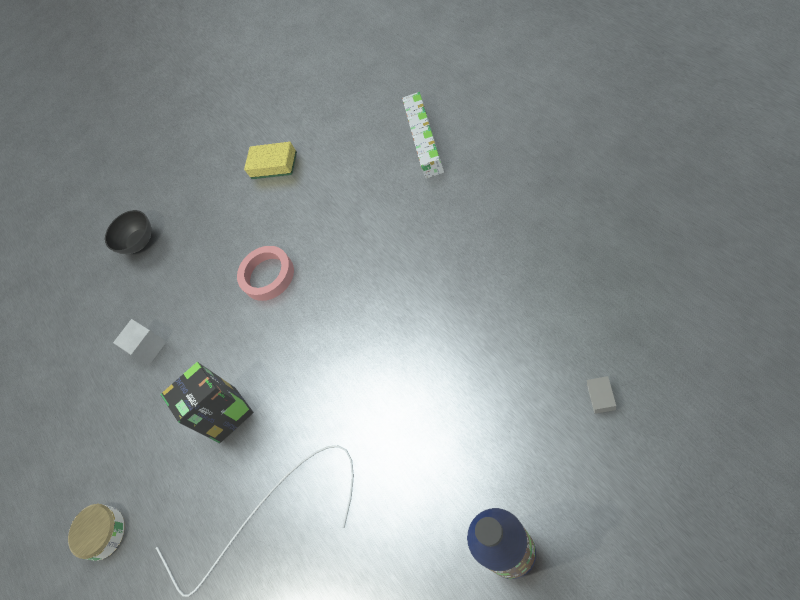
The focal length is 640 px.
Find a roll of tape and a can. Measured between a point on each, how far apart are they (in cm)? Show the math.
Roll of tape: at (276, 284), depth ≈ 117.1 cm
Can: at (96, 532), depth ≈ 102.9 cm
Gap in the image plane ≈ 48.0 cm
Depth gap = 117.1 − 102.9 = 14.2 cm
Total distance = √(gap in the image plane² + depth gap²) = √(48.0² + 14.2²) = 50.1 cm
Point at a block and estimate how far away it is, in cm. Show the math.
Pixel: (601, 395)
Opposite edges: (597, 378), (605, 411)
Apparent size = √((605 − 597)² + (411 − 378)²) = 34 px
Physical size ≈ 4.9 cm
Depth = focal length × physical size ÷ apparent size = 640 × 4.9 ÷ 34 = 92.2 cm
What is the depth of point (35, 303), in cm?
135.4
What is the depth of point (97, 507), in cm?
104.9
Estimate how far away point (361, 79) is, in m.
1.393
